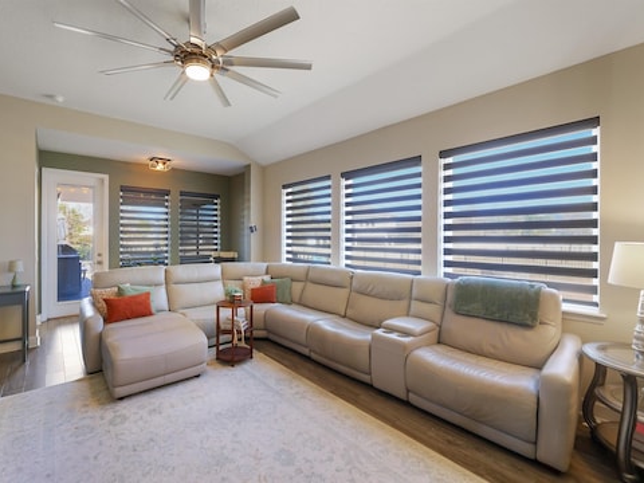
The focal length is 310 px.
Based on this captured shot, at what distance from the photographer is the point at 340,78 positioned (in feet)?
10.8

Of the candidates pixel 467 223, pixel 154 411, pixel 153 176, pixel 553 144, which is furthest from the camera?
pixel 153 176

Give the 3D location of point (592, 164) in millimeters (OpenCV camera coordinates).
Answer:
(2140, -620, 2684)

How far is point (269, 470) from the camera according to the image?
6.03 feet

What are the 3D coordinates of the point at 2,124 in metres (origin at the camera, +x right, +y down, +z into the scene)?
(-3.79, -1.39, 3.25)

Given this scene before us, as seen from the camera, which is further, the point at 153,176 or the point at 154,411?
the point at 153,176

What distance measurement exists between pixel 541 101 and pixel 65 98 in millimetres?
5045

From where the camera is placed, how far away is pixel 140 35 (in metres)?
2.39

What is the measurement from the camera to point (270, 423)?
229 centimetres

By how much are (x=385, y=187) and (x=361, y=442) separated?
2.88 metres

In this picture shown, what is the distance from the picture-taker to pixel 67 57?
8.59 feet

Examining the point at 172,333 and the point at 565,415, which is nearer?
the point at 565,415

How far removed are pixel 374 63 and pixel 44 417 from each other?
4.15 metres

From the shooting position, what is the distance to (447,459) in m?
2.05

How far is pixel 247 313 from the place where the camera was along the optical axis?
156 inches

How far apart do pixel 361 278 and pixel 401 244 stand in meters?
0.65

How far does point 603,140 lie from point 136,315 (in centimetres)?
460

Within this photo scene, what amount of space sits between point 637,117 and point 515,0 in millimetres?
1217

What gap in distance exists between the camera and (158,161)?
482cm

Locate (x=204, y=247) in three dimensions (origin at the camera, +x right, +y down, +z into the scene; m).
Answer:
(-2.55, 0.12, 6.33)

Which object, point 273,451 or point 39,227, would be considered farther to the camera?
point 39,227

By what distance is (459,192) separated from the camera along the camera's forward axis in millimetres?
3402

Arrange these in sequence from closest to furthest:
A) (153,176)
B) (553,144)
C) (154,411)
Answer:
(154,411) → (553,144) → (153,176)
